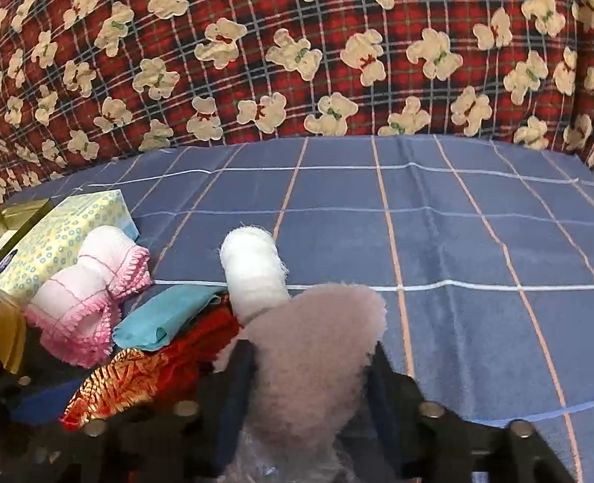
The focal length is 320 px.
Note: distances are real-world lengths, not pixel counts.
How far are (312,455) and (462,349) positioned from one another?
0.101 metres

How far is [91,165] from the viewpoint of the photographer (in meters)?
0.479

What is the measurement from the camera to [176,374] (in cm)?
12.4

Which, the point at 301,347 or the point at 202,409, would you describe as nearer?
the point at 202,409

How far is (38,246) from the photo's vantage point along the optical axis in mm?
180

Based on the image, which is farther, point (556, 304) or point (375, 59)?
point (375, 59)

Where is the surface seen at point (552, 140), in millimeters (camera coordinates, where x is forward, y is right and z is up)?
(357, 399, 171)

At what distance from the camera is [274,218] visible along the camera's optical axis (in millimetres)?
264

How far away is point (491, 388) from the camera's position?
0.403 ft

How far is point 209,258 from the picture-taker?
231 mm

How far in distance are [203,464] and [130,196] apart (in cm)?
36.2

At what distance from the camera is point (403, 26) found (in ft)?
1.041

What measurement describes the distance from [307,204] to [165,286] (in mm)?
139

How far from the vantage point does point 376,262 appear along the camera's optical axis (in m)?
0.209

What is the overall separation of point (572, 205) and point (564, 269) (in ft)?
0.429

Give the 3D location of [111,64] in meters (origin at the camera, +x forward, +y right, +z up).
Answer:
(0.353, -0.274, 0.270)

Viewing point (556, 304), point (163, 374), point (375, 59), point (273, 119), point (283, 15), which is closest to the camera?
point (163, 374)

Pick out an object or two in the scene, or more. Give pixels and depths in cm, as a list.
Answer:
- bear-print blanket (251, 28): 33.4 cm
- blue checked cloth (482, 243): 21.2 cm
